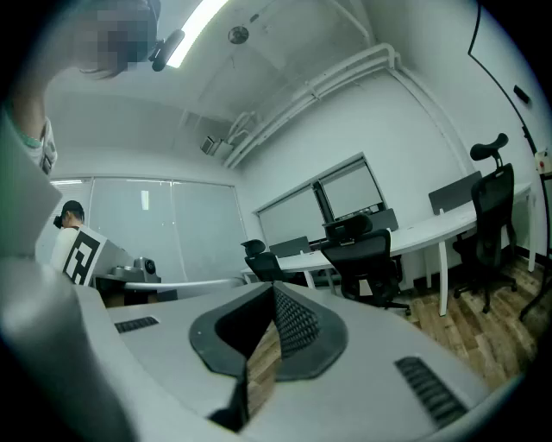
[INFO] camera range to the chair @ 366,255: 722 millimeters.
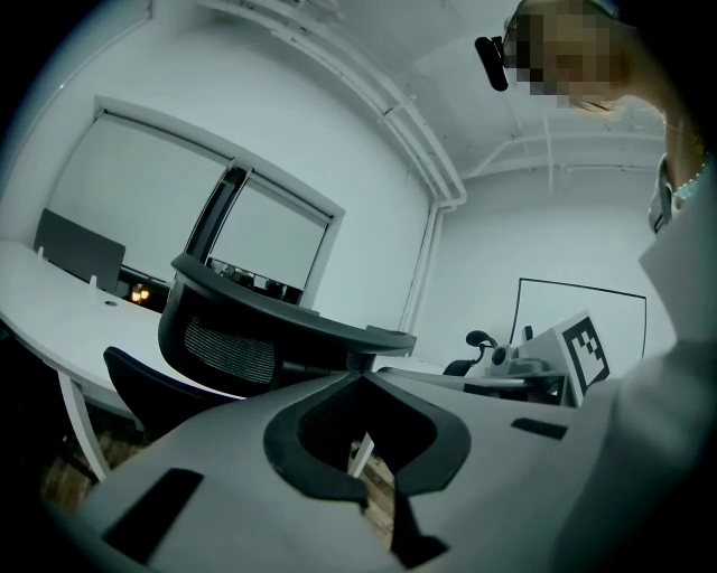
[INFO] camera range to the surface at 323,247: 1246 millimeters.
